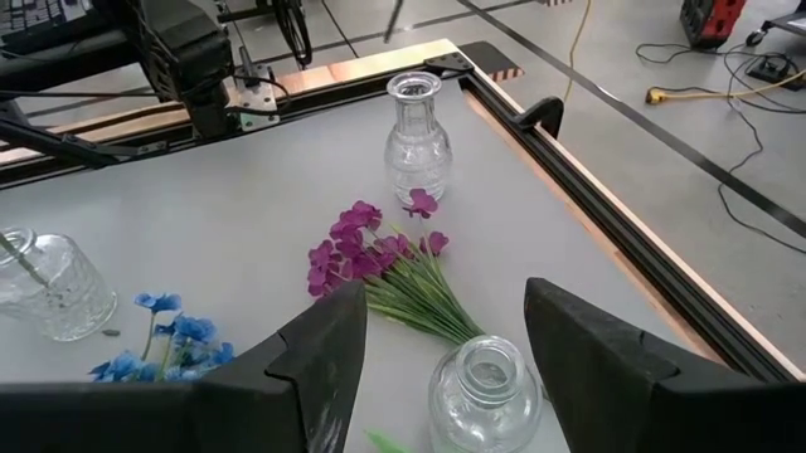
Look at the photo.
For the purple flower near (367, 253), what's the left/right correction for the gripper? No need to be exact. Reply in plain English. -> Centering the tool tip on the purple flower near (367, 253) calls for a sideways translation of 51 millimetres to the left.
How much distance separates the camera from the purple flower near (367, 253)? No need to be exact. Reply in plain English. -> The estimated depth of the purple flower near (367, 253) from the camera is 400 millimetres.
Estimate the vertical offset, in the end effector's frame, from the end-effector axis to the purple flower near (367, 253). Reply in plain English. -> For the arm to point straight at the purple flower near (367, 253), its up/down shift in the end effector's frame is 108 millimetres down.
